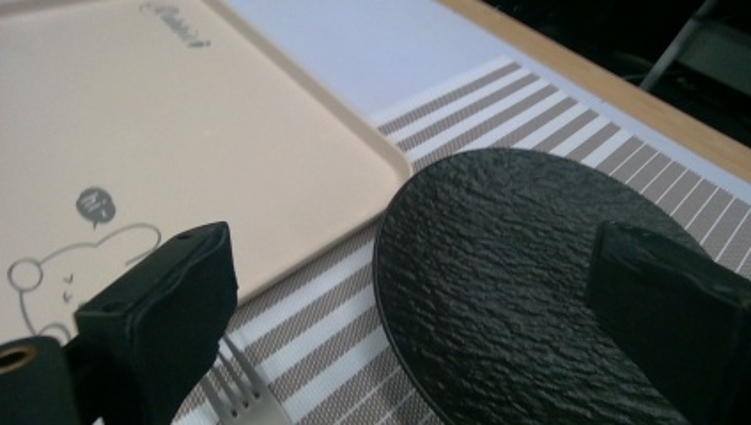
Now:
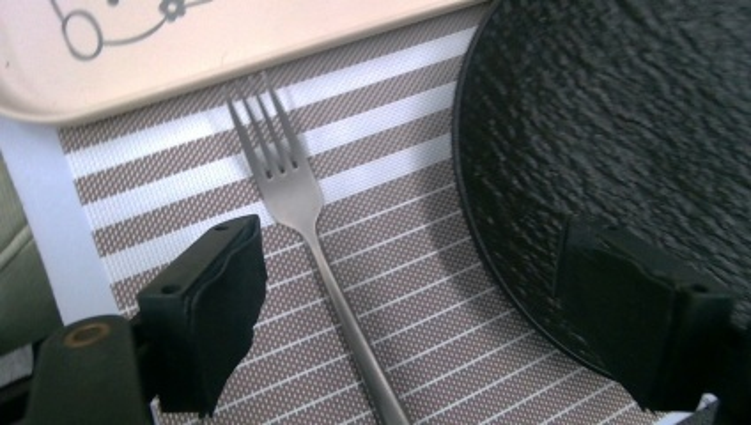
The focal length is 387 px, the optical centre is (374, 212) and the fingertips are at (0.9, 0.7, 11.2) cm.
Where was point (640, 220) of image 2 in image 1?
[567, 339]
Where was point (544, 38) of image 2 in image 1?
[428, 230]
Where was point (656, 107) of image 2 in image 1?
[531, 249]
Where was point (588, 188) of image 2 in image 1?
[513, 328]
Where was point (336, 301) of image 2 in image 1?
out of view
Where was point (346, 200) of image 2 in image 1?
[312, 414]
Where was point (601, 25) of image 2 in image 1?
[464, 209]
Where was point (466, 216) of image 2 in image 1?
[418, 388]
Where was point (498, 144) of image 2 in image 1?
[424, 318]
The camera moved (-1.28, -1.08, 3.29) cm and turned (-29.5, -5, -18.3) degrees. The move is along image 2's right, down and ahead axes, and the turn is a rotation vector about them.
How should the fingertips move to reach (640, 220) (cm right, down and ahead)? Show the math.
Match in image 1: (567, 339)
Lens distortion: small
Corrected for the turn = (567, 339) rotated by (29.5, 5, 18.3) degrees = (578, 197)
Shift in x = 578 - 640 = -62 px
Pixels from centre = 578 - 374 = 204 px
Depth = (focal length * move right - pixels from centre * move ahead) / shift = (387 * (-1.28) - 204 * 3.29) / (-62) = (-495.36 - 671.16) / (-62) = -1166.52 / (-62) = 18.8 cm
Right of the camera = (x - centre x) * depth / focal length = (640 - 374) * 18.8 / 387 = 12.9 cm
Down from the camera = (y - centre y) * depth / focal length = (220 - 212) * 18.8 / 387 = 0.4 cm
Offset = (right, down, depth) - fingertips = (12.9, 0.4, 18.8) - (0.9, 0.7, 11.2) = (12.0, -0.3, 7.6) cm
If I closed now, would that point be between the fingertips? no
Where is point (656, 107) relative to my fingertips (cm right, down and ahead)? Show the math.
Match in image 1: (531, 249)
Lens distortion: small
Corrected for the turn = (531, 249) rotated by (29.5, 5, 18.3) degrees = (594, 102)
Shift in x = 594 - 656 = -62 px
Pixels from centre = 594 - 374 = 220 px
Depth = (focal length * move right - pixels from centre * move ahead) / shift = (387 * (-1.28) - 220 * 3.29) / (-62) = (-495.36 - 723.8) / (-62) = -1219.16 / (-62) = 19.7 cm
Right of the camera ~ 14.5 cm
Down from the camera ~ -5.4 cm
Offset = (right, down, depth) - fingertips = (14.5, -5.4, 19.7) - (0.9, 0.7, 11.2) = (13.6, -6.1, 8.5) cm
If I closed now, would that point be between the fingertips? no
